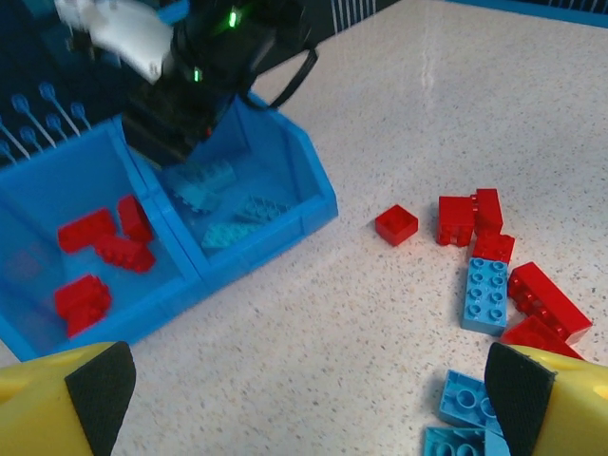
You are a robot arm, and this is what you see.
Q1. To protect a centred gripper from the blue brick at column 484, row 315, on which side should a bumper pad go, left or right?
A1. right

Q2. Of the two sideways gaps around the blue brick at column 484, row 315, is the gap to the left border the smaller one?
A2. no

